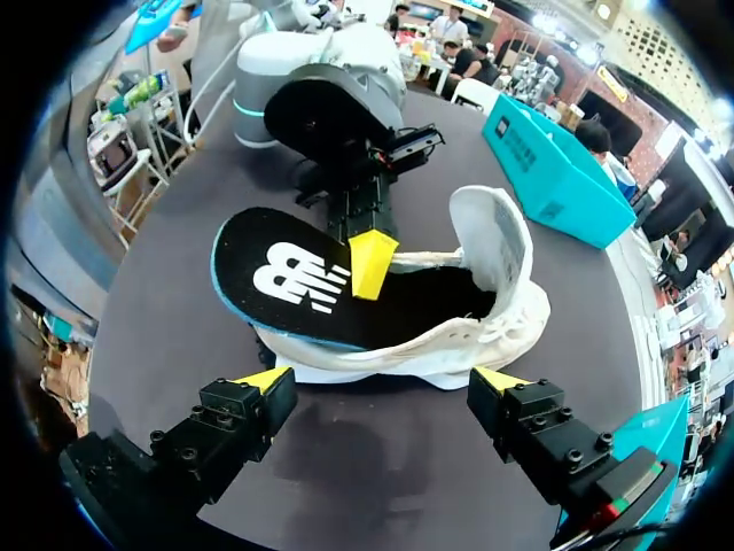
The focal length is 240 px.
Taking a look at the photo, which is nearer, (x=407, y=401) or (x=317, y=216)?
(x=407, y=401)

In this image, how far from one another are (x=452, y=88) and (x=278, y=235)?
2.625m

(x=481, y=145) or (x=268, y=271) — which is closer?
(x=268, y=271)

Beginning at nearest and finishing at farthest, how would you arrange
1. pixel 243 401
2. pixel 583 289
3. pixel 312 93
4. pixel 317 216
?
pixel 243 401, pixel 312 93, pixel 317 216, pixel 583 289

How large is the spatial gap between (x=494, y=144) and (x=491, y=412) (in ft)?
2.016

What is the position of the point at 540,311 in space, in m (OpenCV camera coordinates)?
(0.157, 0.029, 0.203)

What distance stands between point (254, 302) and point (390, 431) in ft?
0.553

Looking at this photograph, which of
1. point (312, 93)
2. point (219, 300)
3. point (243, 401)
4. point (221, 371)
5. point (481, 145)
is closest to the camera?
point (243, 401)

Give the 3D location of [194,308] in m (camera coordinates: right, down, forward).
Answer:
(-0.199, 0.027, 0.197)

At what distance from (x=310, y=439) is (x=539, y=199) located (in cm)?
47.1

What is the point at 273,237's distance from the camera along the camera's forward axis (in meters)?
0.102

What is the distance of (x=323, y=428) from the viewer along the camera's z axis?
17.5 cm

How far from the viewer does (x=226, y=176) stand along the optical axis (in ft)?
0.960

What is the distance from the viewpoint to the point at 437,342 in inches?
5.12

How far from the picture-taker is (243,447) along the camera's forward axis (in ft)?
0.178

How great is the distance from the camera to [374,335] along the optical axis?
5.40 inches

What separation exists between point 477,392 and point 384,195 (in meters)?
0.125

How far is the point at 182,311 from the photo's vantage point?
191mm

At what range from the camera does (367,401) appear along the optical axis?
0.638ft

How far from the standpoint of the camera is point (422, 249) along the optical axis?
287 mm

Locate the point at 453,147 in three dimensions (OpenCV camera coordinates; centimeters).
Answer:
(15.2, -29.1, 44.9)

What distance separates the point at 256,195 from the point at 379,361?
28.0 centimetres

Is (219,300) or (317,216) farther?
(317,216)
